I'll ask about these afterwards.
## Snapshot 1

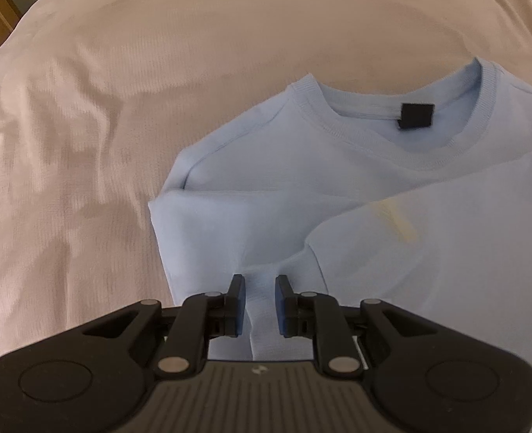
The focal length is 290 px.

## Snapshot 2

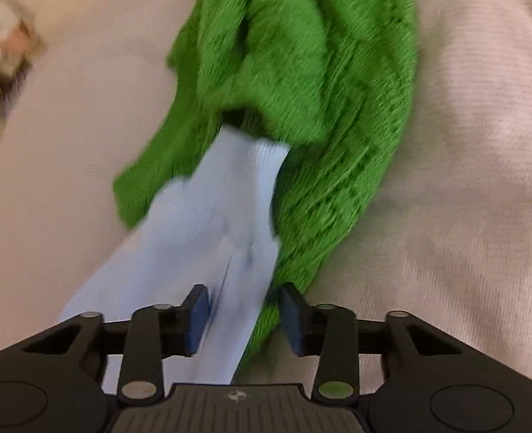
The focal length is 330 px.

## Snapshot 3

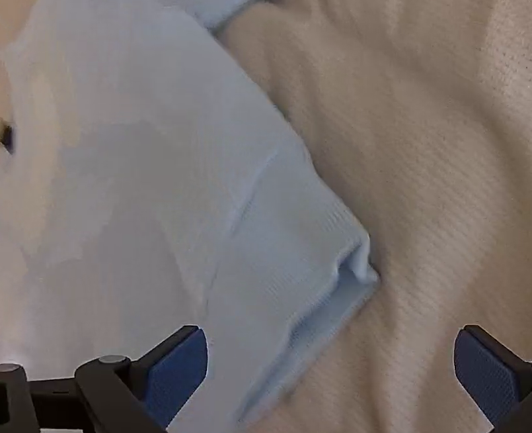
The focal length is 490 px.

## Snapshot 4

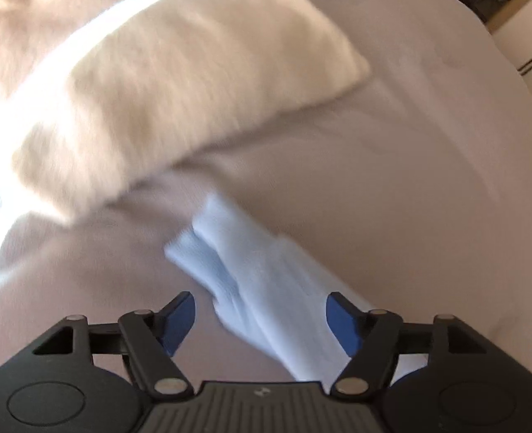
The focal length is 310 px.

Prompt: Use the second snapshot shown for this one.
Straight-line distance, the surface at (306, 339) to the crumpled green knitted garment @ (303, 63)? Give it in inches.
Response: 4.3 inches

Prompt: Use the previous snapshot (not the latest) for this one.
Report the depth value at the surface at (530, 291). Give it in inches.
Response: 6.1 inches

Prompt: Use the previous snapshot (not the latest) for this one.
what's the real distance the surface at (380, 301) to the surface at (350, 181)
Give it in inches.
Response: 2.1 inches

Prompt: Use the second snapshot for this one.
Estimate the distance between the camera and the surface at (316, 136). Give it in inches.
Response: 5.3 inches

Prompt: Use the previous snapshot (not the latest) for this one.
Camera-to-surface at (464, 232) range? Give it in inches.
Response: 6.8 inches

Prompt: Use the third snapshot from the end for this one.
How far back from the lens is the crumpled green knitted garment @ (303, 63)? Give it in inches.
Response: 5.2 inches

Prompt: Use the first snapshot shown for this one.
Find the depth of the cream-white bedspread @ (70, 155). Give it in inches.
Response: 8.7 inches

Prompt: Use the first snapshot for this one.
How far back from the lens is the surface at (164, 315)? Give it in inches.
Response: 3.6 inches

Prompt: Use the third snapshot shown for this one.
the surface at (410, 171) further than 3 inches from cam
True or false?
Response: true

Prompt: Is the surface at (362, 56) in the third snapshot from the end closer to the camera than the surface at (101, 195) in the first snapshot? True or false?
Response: true

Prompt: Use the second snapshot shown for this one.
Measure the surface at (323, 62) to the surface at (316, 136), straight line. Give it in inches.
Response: 1.4 inches

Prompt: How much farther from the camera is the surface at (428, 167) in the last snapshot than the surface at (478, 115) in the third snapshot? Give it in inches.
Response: 3.7 inches

